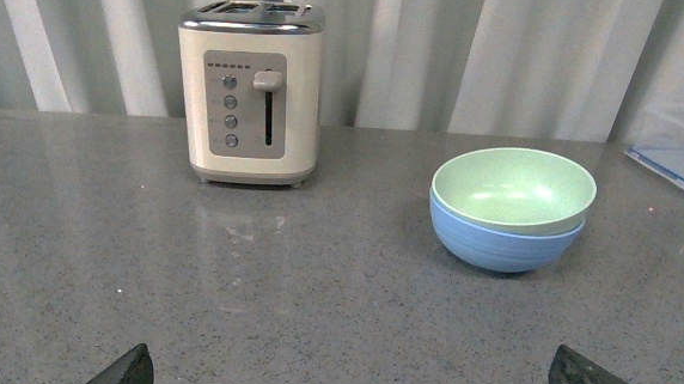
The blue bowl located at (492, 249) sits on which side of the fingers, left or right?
right

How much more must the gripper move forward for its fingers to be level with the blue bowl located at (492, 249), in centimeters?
26.3 centimeters

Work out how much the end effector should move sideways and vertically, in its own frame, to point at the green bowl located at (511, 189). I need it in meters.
0.200 meters to the right, 0.105 meters down

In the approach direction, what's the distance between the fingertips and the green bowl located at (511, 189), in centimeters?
36.9 centimeters

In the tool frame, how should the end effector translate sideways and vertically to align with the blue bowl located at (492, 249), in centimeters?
14.6 centimeters to the right, 11.6 centimeters down

